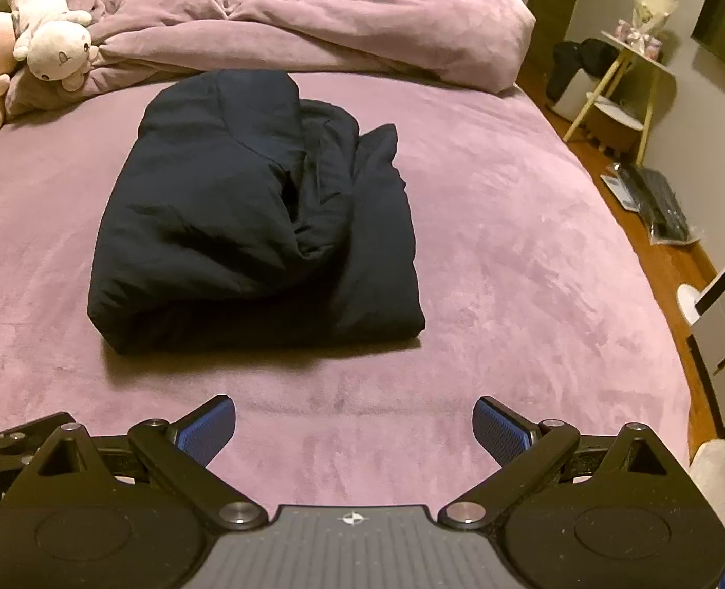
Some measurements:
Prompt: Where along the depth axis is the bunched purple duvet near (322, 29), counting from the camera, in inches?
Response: From the lens, the bunched purple duvet near (322, 29) is about 25.8 in away.

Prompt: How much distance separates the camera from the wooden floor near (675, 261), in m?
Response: Along the camera's viewing axis, the wooden floor near (675, 261) is 1.324 m out.

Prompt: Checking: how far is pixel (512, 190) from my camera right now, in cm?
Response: The camera is separated from pixel (512, 190) by 49.4 cm.

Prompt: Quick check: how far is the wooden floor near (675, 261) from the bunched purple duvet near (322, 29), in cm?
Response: Straight-line distance, the wooden floor near (675, 261) to the bunched purple duvet near (322, 29): 170.5 cm.

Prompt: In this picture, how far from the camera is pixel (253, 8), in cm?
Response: Pixel (253, 8) is at a depth of 65.5 cm.

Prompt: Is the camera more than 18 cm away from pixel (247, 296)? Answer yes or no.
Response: Yes

